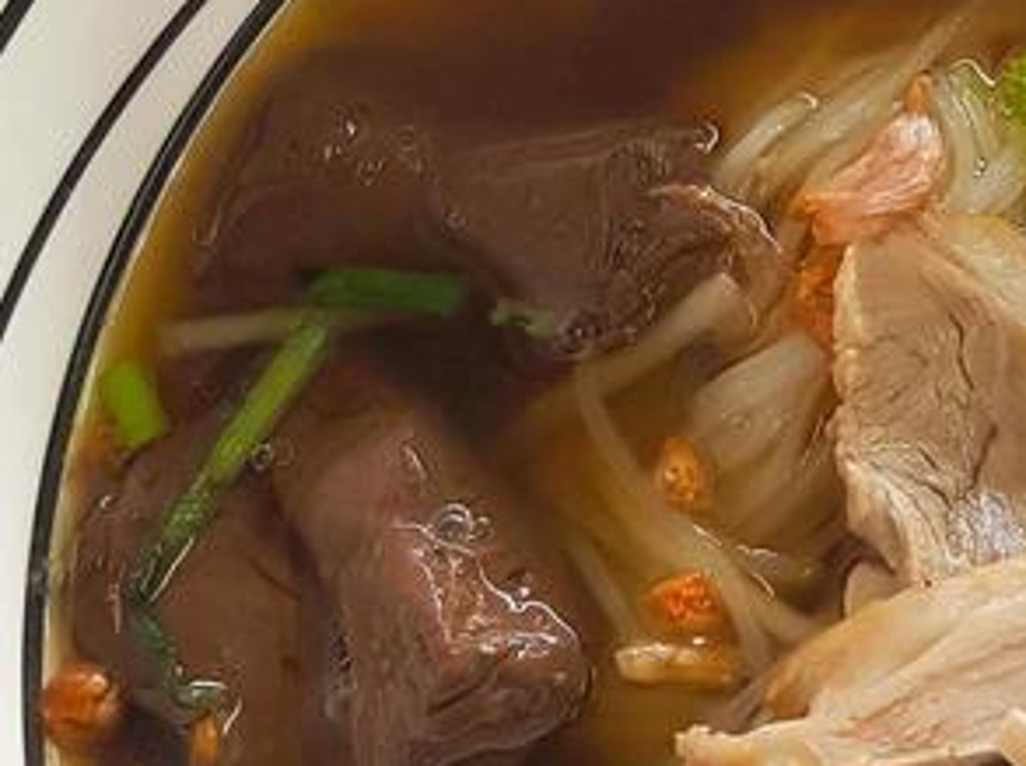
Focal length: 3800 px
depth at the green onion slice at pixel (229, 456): 13 inches
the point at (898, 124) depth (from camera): 13 inches
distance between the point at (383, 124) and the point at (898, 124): 2 inches
